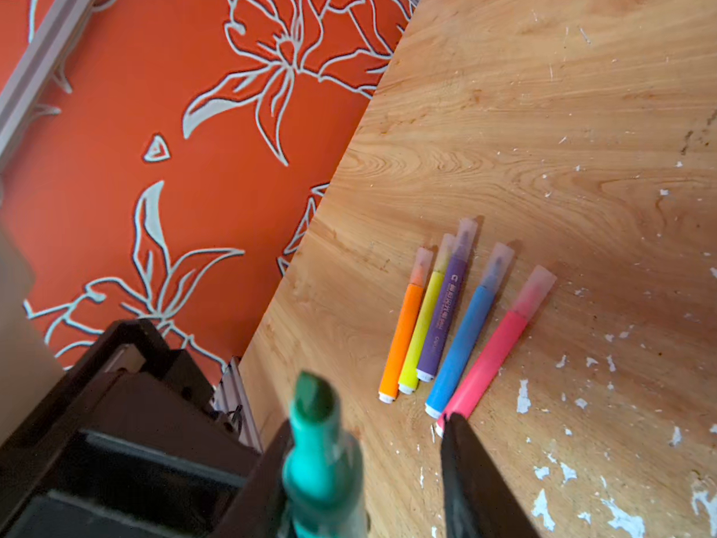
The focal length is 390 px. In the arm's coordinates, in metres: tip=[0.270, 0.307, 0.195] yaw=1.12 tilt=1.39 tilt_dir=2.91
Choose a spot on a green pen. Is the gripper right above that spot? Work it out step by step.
Green pen: at (323, 468)
Spot straight below the gripper: (677, 530)
Offset right in the picture ~ 0.019 m, after correcting for the viewing angle (in raw pixels, the point is left of the landing spot)
Offset up in the picture ~ -0.015 m, after correcting for the viewing angle (in raw pixels, the point is above the landing spot)
Picture right, in the arm's axes = (cos(yaw), sin(yaw)) = (cos(1.12), sin(1.12)) = (0.436, 0.900)
Picture up, in the arm's axes = (-sin(yaw), cos(yaw)) = (-0.900, 0.436)
Move = offset right * picture right + offset up * picture up = 0.019 * (0.436, 0.900) + (-0.015) * (-0.900, 0.436) = (0.022, 0.011) m
Target = tip + move = (0.270, 0.307) + (0.022, 0.011) = (0.292, 0.318) m
Length of the move = sqrt(0.022**2 + 0.011**2) = 0.025 m
Lined up (within 0.02 m)? 0.025 >= 0.02, so no
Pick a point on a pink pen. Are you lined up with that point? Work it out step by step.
Pink pen: at (473, 386)
Spot straight below the gripper: (677, 530)
Offset right in the picture ~ -0.083 m
Offset up in the picture ~ 0.086 m
Picture right, in the arm's axes = (cos(yaw), sin(yaw)) = (cos(1.12), sin(1.12)) = (0.436, 0.900)
Picture up, in the arm's axes = (-sin(yaw), cos(yaw)) = (-0.900, 0.436)
Move = offset right * picture right + offset up * picture up = -0.083 * (0.436, 0.900) + 0.086 * (-0.900, 0.436) = (-0.114, -0.037) m
Target = tip + move = (0.270, 0.307) + (-0.114, -0.037) = (0.156, 0.270) m
Length of the move = sqrt((-0.114)**2 + (-0.037)**2) = 0.120 m
Lined up (within 0.02 m)? 0.120 >= 0.02, so no
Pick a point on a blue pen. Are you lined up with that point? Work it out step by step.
Blue pen: at (500, 260)
Spot straight below the gripper: (677, 530)
Offset right in the picture ~ -0.037 m
Offset up in the picture ~ 0.163 m
Picture right, in the arm's axes = (cos(yaw), sin(yaw)) = (cos(1.12), sin(1.12)) = (0.436, 0.900)
Picture up, in the arm's axes = (-sin(yaw), cos(yaw)) = (-0.900, 0.436)
Move = offset right * picture right + offset up * picture up = -0.037 * (0.436, 0.900) + 0.163 * (-0.900, 0.436) = (-0.163, 0.038) m
Target = tip + move = (0.270, 0.307) + (-0.163, 0.038) = (0.107, 0.345) m
Length of the move = sqrt((-0.163)**2 + 0.038**2) = 0.167 m
Lined up (within 0.02 m)? 0.167 >= 0.02, so no
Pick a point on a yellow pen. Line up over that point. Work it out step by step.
Yellow pen: at (407, 381)
Spot straight below the gripper: (677, 530)
Offset right in the picture ~ -0.146 m
Offset up in the picture ~ 0.111 m
Picture right, in the arm's axes = (cos(yaw), sin(yaw)) = (cos(1.12), sin(1.12)) = (0.436, 0.900)
Picture up, in the arm's axes = (-sin(yaw), cos(yaw)) = (-0.900, 0.436)
Move = offset right * picture right + offset up * picture up = -0.146 * (0.436, 0.900) + 0.111 * (-0.900, 0.436) = (-0.164, -0.083) m
Target = tip + move = (0.270, 0.307) + (-0.164, -0.083) = (0.106, 0.224) m
Length of the move = sqrt((-0.164)**2 + (-0.083)**2) = 0.184 m
Already lined up (within 0.02 m)? 0.184 >= 0.02, so no
